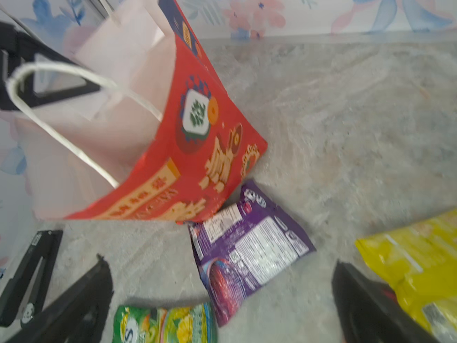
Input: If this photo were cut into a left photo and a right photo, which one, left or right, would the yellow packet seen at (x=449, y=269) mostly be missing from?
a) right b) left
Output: b) left
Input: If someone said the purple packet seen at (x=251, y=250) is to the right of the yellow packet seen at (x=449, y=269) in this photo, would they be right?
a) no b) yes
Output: a) no
